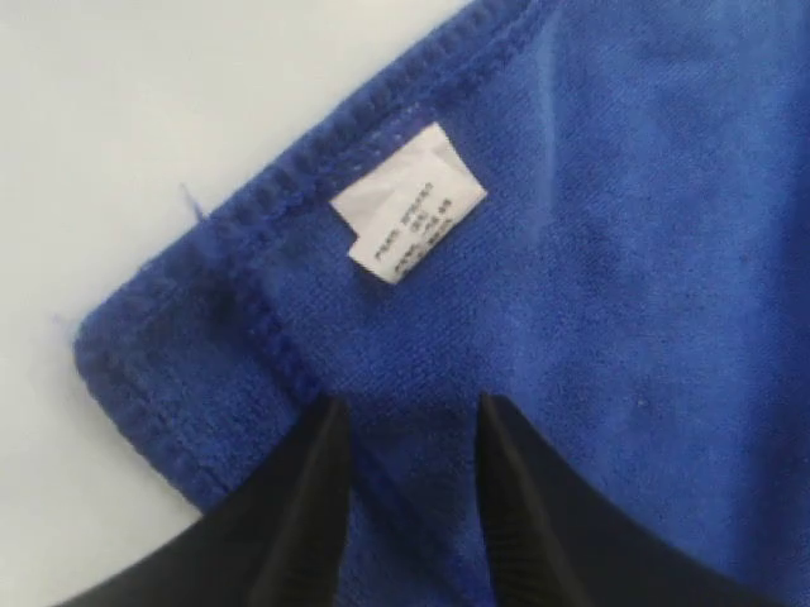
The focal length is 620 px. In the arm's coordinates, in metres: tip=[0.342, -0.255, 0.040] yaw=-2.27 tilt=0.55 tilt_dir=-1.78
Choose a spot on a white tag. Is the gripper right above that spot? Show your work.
White tag: pixel (409, 204)
Going straight down, the gripper lands at: (405, 437)
Offset right in the image ≈ 0.001 m
Offset up in the image ≈ 0.045 m
Image right, in the arm's axes = (cos(yaw), sin(yaw)) = (cos(-2.27), sin(-2.27)) = (-0.644, -0.765)
Image up, in the arm's axes = (-sin(yaw), cos(yaw)) = (0.765, -0.644)
Move = offset right * image right + offset up * image up = 0.001 * (-0.644, -0.765) + 0.045 * (0.765, -0.644) = (0.034, -0.030) m
New position = tip + move = (0.342, -0.255) + (0.034, -0.030) = (0.376, -0.285) m
Distance to move = sqrt(0.034^2 + (-0.030)^2) = 0.045 m
Lined up (within 0.02 m)? 0.045 >= 0.02, so no
